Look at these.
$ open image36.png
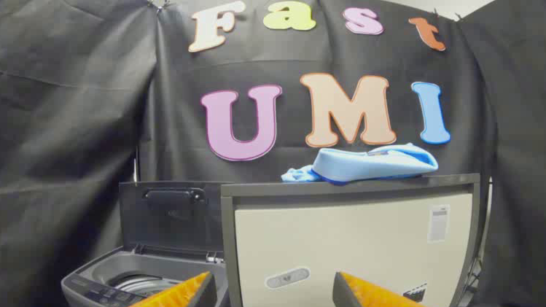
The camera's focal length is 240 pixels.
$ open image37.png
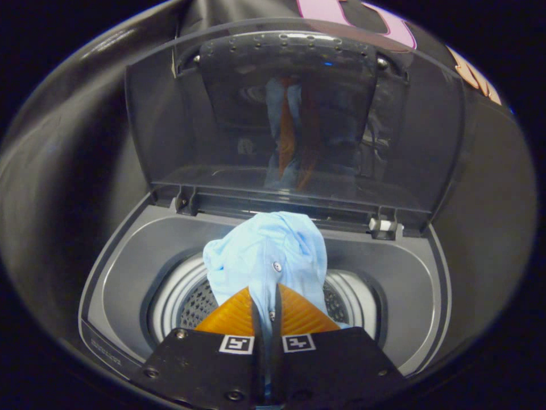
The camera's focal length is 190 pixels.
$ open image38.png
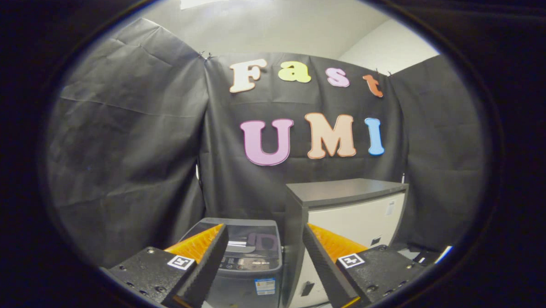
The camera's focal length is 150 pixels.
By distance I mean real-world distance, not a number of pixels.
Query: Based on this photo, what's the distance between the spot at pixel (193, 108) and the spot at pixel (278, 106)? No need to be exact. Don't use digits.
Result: Forty-eight centimetres
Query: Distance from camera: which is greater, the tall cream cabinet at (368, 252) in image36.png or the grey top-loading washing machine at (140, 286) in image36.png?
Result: The grey top-loading washing machine
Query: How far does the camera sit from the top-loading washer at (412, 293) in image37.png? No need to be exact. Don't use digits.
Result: Fifteen centimetres
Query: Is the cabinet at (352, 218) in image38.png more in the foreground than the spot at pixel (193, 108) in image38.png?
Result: Yes
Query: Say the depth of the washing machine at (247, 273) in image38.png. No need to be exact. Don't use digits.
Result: Twenty-five centimetres
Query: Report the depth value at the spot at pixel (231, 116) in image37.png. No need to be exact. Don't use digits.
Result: Sixteen centimetres
